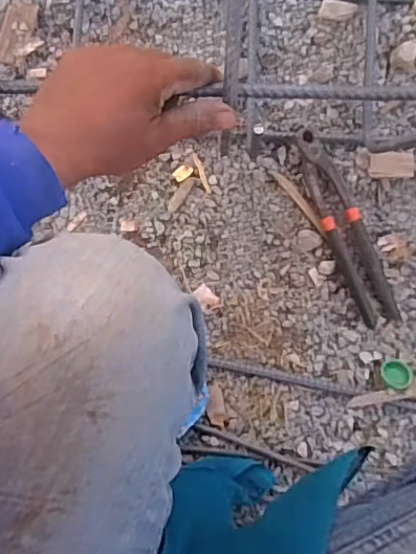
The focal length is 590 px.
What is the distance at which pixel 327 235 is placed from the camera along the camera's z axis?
0.66 metres

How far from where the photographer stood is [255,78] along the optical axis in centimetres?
63.7

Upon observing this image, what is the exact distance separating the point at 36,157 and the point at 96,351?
0.12 meters

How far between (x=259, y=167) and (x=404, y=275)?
19.7 centimetres

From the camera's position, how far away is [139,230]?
0.67 m

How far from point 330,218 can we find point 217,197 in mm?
125

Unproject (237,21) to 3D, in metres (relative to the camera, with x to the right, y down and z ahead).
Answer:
(0.020, -0.171, 0.374)

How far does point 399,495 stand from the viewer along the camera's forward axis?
16.16 inches

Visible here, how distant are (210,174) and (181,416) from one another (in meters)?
0.37

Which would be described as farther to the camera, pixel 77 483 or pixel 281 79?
pixel 281 79

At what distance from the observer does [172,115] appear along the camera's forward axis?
0.37 m

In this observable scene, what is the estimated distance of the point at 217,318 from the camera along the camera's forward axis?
2.209ft

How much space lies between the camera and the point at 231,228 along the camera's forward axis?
665 mm

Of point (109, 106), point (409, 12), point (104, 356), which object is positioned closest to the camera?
point (104, 356)

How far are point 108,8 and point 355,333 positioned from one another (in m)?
0.46

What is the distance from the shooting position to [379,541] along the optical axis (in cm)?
39.4

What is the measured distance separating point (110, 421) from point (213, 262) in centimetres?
38.8

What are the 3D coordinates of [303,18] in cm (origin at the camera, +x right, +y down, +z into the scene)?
(10.9, -29.4, 63.7)

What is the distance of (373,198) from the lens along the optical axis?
662 millimetres

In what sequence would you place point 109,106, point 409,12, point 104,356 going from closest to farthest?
point 104,356
point 109,106
point 409,12

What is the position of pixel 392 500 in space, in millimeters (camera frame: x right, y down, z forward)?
(115, 137, 411)

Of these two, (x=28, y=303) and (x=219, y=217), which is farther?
(x=219, y=217)
